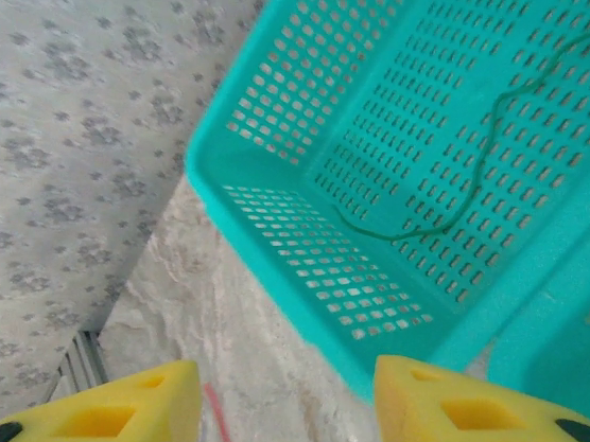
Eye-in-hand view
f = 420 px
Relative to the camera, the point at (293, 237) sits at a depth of twenty-nine centimetres.
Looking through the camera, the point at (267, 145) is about thirty-six centimetres away.
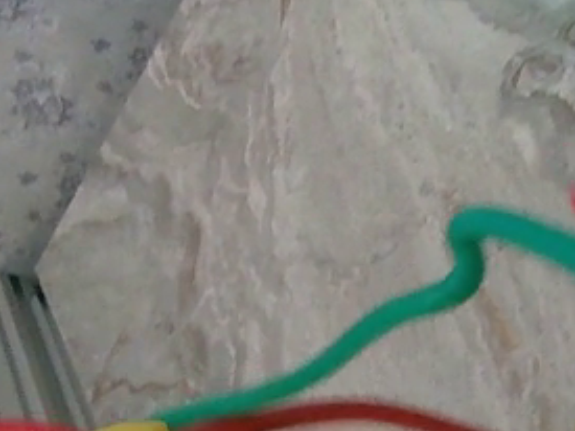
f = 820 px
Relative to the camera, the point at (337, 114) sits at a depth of thirty-nine centimetres.
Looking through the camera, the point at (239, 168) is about forty-four centimetres away.
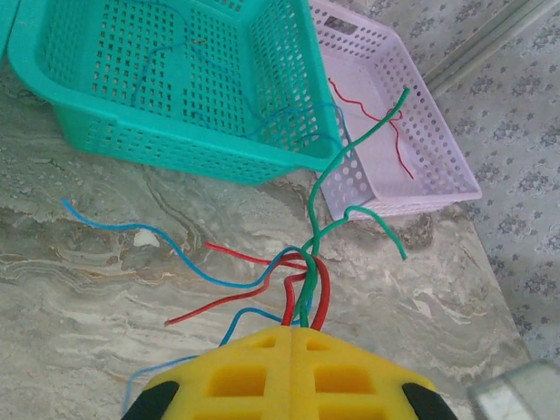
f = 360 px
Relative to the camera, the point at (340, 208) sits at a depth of forty-three centimetres.
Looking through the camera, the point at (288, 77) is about forty-two centimetres away.
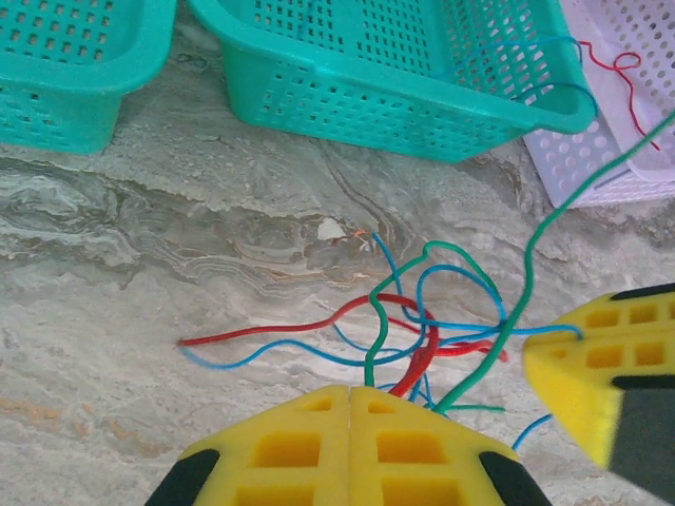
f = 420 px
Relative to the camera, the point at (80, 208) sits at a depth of twenty-three centimetres.
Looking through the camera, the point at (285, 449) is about seven centimetres away.
